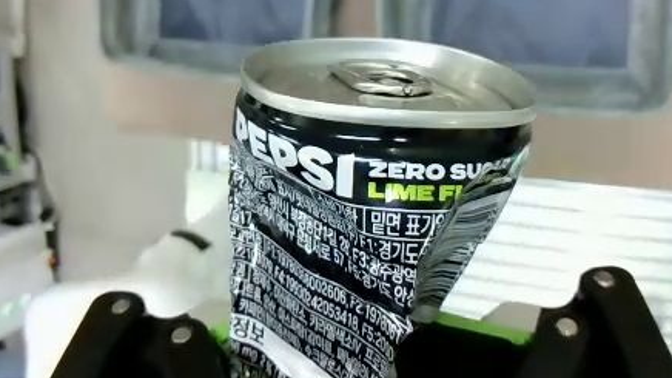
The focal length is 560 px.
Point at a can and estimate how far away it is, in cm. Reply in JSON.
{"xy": [378, 150], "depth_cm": 9.2}
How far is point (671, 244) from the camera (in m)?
0.668
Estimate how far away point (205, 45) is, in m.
0.689
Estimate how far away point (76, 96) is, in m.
1.965
